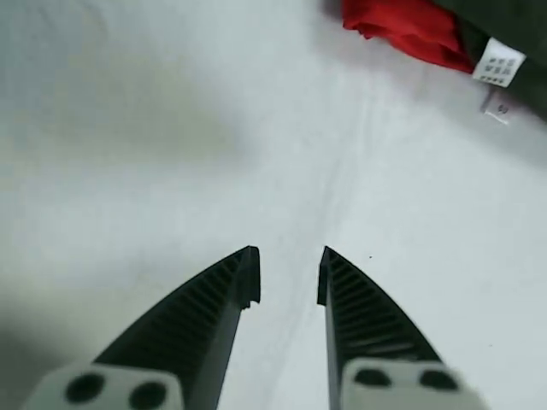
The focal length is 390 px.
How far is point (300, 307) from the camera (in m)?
0.186
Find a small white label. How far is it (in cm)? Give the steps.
Position in the image: (500, 63)
Edge pixels: (490, 83), (508, 47)
Size in the image = √((508 - 490)² + (83 - 47)²) = 40 px
True size ≈ 1.3 cm
Distance = focal length · true size / size in the image = 390 · 1.3 / 40 = 12.7 cm
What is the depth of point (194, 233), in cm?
17.2
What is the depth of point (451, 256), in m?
0.186
